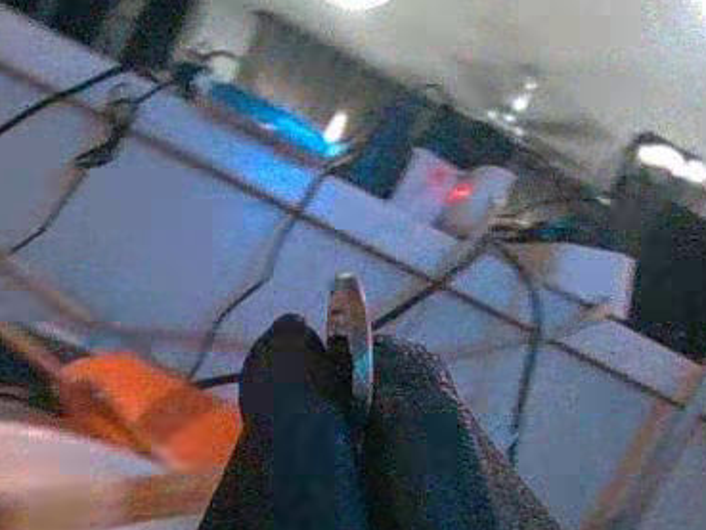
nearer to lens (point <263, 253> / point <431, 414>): Point <431, 414>.
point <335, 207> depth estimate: 57.5 centimetres.
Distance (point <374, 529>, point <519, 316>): 55.1 centimetres.
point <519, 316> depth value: 60.4 centimetres.
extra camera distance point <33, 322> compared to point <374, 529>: 46.2 centimetres.
